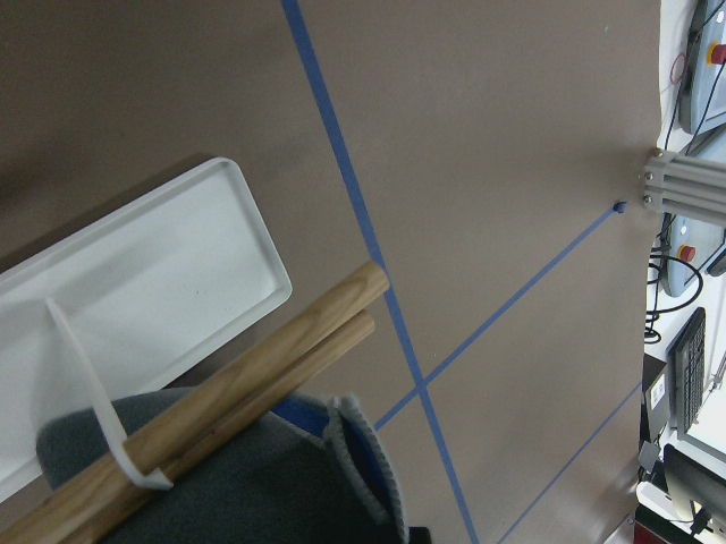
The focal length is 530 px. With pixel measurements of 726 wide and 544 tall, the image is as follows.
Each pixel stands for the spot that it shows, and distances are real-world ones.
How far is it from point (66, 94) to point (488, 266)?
1.223 feet

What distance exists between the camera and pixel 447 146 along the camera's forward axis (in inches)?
16.32

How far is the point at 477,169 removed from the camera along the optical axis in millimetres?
446

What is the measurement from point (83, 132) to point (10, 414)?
0.156 meters

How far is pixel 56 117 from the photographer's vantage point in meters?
0.248

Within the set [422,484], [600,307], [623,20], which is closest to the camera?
[623,20]

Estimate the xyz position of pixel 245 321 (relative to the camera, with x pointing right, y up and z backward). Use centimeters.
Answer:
(-7.9, -3.1, -35.2)

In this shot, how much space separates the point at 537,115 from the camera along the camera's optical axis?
469mm

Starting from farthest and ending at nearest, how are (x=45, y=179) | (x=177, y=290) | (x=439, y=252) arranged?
1. (x=439, y=252)
2. (x=177, y=290)
3. (x=45, y=179)

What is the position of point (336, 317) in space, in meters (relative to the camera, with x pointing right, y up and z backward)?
(-0.011, -0.018, -0.220)

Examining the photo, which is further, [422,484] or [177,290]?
[422,484]

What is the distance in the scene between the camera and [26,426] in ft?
0.949

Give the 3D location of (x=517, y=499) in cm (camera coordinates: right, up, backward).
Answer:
(21.8, -31.7, -74.6)

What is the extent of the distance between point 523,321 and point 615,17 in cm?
31.1

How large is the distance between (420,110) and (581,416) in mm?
589

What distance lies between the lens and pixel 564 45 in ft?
1.504

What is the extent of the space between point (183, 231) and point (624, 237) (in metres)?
0.559

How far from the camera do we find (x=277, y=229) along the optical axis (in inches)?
13.58

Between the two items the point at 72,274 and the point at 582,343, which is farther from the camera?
the point at 582,343

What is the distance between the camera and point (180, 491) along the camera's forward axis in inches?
7.86

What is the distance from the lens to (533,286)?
0.568m

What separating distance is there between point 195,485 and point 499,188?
366 mm

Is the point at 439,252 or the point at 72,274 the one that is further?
the point at 439,252
